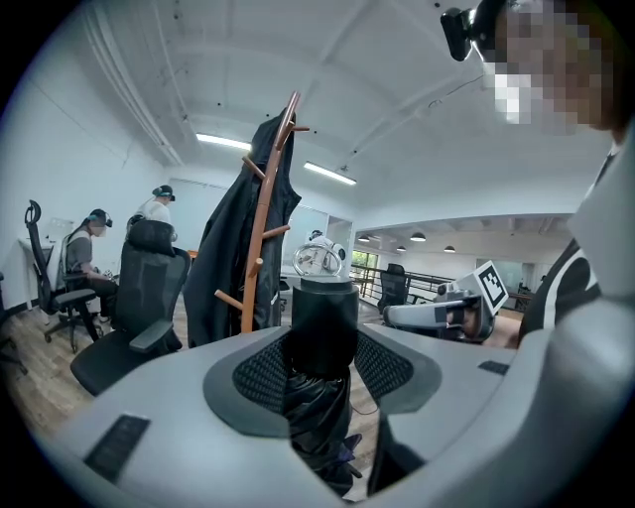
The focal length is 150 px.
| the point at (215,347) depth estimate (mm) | 62 |
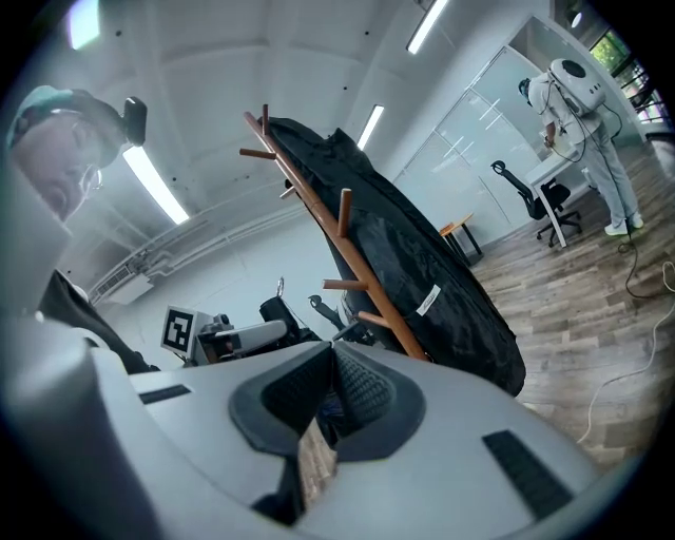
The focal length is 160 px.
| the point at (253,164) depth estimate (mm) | 2536 |
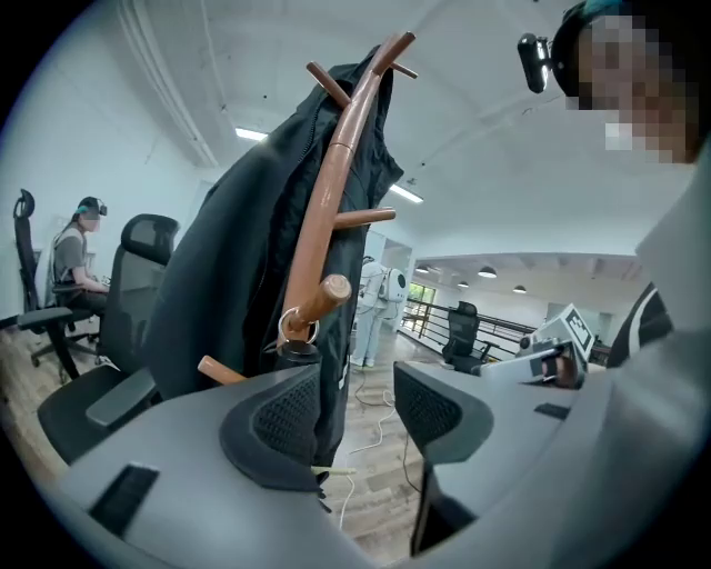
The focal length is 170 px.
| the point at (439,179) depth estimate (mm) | 2983 |
